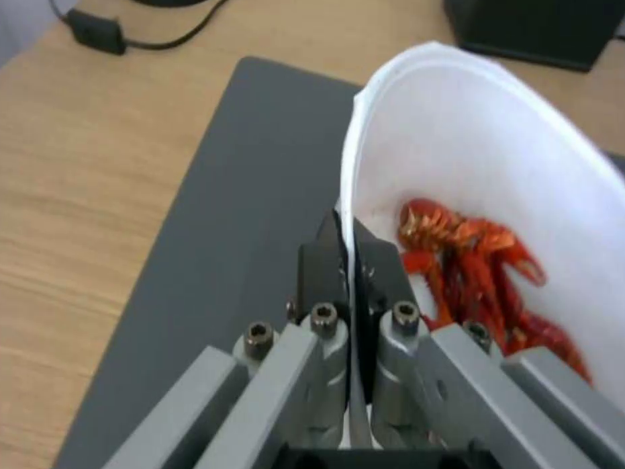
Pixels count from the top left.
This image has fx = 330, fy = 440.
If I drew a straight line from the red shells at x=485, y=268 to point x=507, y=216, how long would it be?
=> 1.4 inches.
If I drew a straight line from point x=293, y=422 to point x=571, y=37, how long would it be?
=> 22.1 inches.
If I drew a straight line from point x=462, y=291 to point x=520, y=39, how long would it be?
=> 14.6 inches.
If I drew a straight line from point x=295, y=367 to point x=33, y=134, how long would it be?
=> 13.8 inches.
